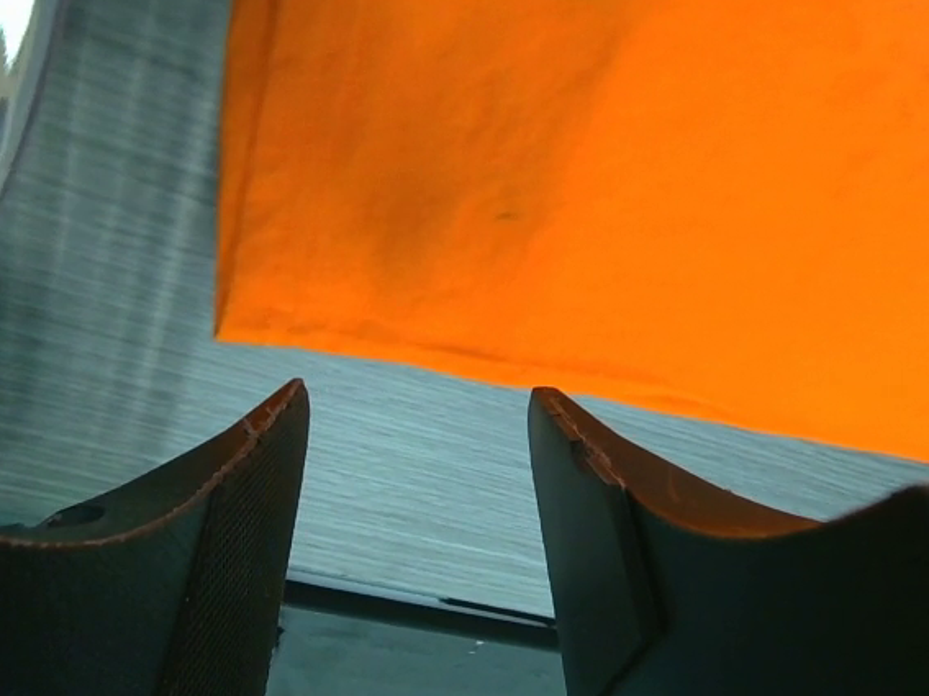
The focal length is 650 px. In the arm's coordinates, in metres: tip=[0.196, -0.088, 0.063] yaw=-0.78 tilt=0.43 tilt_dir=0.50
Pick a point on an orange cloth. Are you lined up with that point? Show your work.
Orange cloth: at (629, 164)
Spot straight below the gripper: (401, 305)
Offset right in the picture ~ 0.065 m
Offset up in the picture ~ 0.042 m
Picture right, in the arm's axes = (cos(yaw), sin(yaw)) = (cos(-0.78), sin(-0.78)) = (0.711, -0.703)
Picture up, in the arm's axes = (-sin(yaw), cos(yaw)) = (0.703, 0.711)
Move = offset right * picture right + offset up * picture up = 0.065 * (0.711, -0.703) + 0.042 * (0.703, 0.711) = (0.076, -0.016) m
New position = tip + move = (0.196, -0.088) + (0.076, -0.016) = (0.272, -0.104) m
Distance to move = sqrt(0.076**2 + (-0.016)**2) = 0.078 m
Lined up (within 0.02 m)? 0.078 >= 0.02, so no
